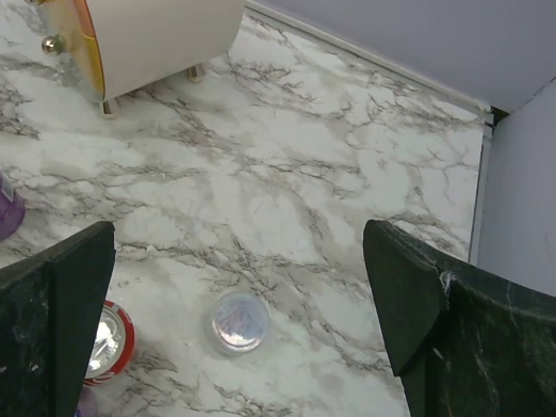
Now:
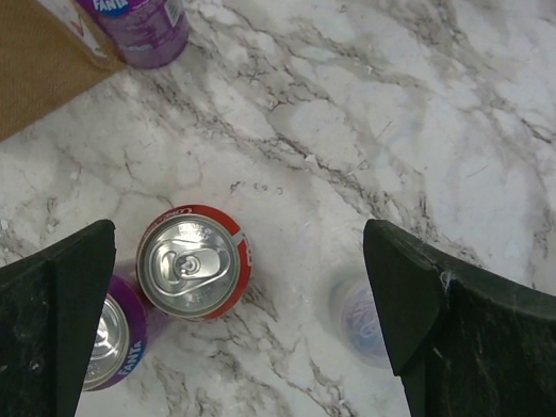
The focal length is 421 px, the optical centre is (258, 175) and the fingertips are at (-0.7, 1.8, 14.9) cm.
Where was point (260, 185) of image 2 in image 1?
[122, 282]
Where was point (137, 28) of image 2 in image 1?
out of view
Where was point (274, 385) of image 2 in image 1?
out of view
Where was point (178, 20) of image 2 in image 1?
[13, 197]
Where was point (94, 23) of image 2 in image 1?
out of view
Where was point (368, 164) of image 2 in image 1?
[190, 234]
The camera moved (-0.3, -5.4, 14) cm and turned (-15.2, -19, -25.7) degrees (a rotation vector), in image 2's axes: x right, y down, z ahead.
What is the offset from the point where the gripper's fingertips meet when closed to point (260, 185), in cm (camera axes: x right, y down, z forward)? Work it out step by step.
Same point in image 1: (122, 282)
Lens distortion: small
Corrected for the turn = (122, 282) rotated by (15.2, 19, 25.7) degrees = (257, 134)
Disparity in y = 134 - 185 = -51 px
Pixels from centre = 134 - 175 = -41 px
Depth = (focal length * move down - pixels from centre * move ahead) / disparity = (421 * (-5.4) - (-41) * 14) / (-51) = (-2273.4 - (-574)) / (-51) = -1699.4 / (-51) = 33.3 cm
Right of the camera = (x - centre x) * depth / focal length = (260 - 258) * 33.3 / 421 = 0.2 cm
Down from the camera = (y - centre y) * depth / focal length = (185 - 175) * 33.3 / 421 = 0.8 cm
From the fingertips = (right, down, depth) - fingertips = (0.2, 0.8, 33.3) - (-0.7, 1.8, 14.9) = (0.9, -1.0, 18.4) cm
Between the fingers? no
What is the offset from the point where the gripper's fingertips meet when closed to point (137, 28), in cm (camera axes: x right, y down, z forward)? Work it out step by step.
Same point in image 1: out of view, so can't triangulate
Depth by eye ≈ 27.5 cm
Right of the camera = (x - centre x) * depth / focal length = (137 - 258) * 27.5 / 421 = -7.9 cm
Down from the camera = (y - centre y) * depth / focal length = (28 - 175) * 27.5 / 421 = -9.6 cm
From the fingertips = (right, down, depth) - fingertips = (-7.9, -9.6, 27.5) - (-0.7, 1.8, 14.9) = (-7.2, -11.4, 12.6) cm
Between the fingers? no
